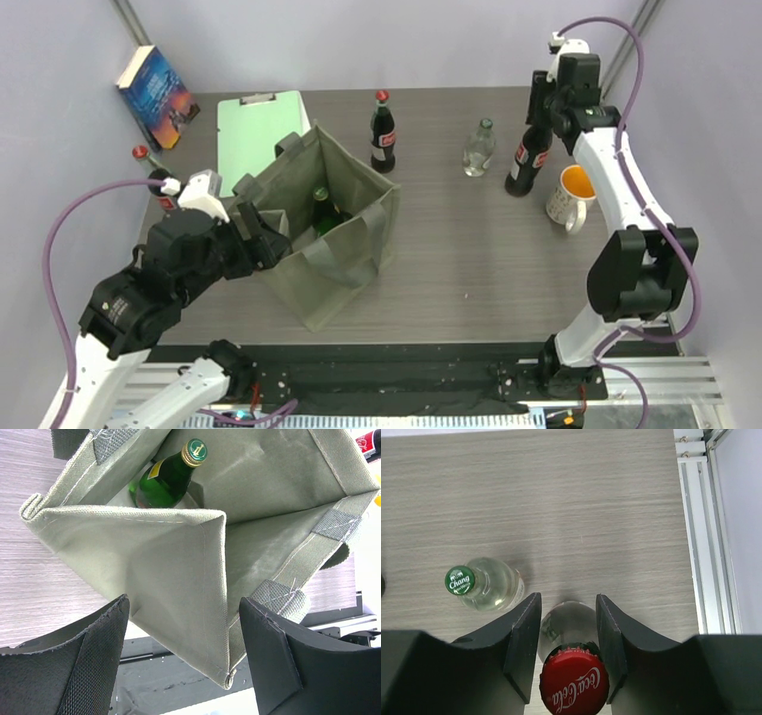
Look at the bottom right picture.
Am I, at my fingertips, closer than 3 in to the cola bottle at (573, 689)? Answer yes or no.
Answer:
Yes
